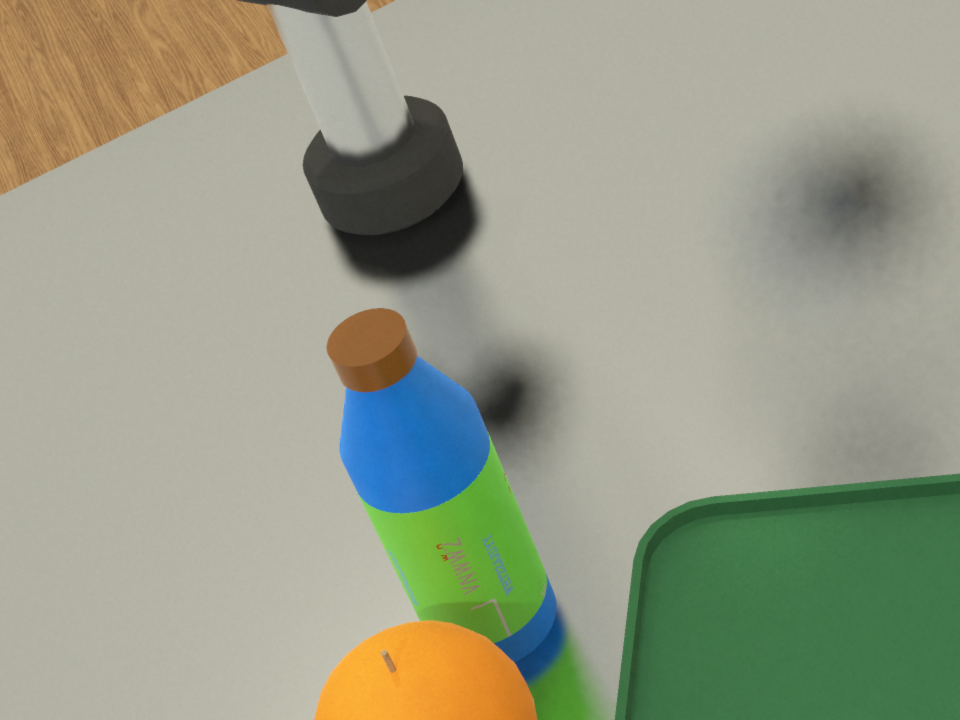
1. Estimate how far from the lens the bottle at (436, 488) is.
74.9 cm
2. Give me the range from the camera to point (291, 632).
86.3 cm
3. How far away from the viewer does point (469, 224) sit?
103.2 cm
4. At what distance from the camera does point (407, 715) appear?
71.6 cm
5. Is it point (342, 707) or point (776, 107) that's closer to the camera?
point (342, 707)
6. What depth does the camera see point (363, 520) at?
90.0 cm
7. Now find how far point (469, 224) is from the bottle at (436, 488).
30.5 cm
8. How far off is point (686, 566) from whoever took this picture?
82.2 cm
